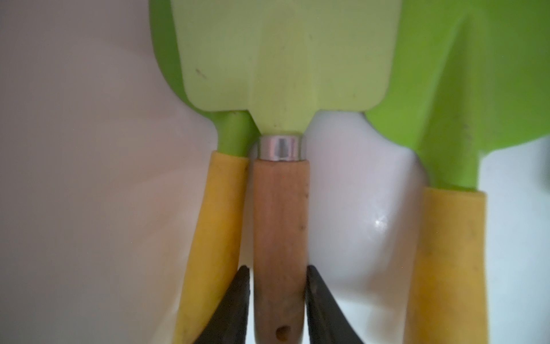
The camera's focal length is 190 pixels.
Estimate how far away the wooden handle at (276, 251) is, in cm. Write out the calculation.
Physical span ≈ 2.0 cm
Edge pixels: (253, 251), (307, 251)
Span in the image = 307 - 253 = 54 px
Distance from the camera = focal length * physical span / span in the image = 190 * 2.0 / 54 = 7.0 cm
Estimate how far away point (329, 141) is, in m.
0.080
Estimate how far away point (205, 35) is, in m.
0.066
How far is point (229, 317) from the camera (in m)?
0.064
